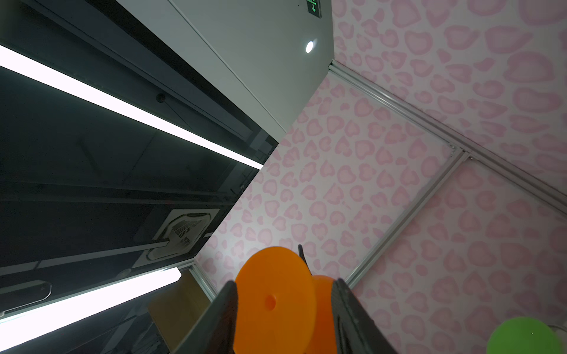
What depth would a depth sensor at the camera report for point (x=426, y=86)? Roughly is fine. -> 587 millimeters
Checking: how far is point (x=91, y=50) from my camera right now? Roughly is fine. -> 1620 millimeters
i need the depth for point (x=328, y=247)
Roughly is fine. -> 764 millimeters
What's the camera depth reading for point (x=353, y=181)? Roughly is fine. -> 762 millimeters
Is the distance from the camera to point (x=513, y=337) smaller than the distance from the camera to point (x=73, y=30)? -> yes
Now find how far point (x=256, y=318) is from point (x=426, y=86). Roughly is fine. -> 721 millimeters
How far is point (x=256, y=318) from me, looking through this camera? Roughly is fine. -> 141 millimeters
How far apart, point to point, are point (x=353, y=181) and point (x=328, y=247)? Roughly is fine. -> 256 millimeters
